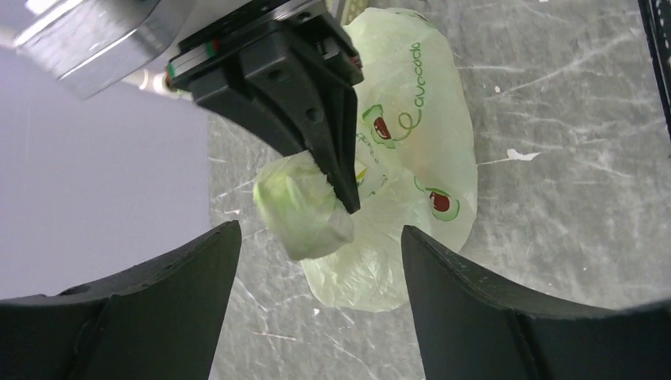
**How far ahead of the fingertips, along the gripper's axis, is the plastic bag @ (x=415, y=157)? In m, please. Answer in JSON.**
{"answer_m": 0.152}

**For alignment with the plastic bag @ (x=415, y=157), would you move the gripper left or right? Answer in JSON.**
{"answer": "right"}

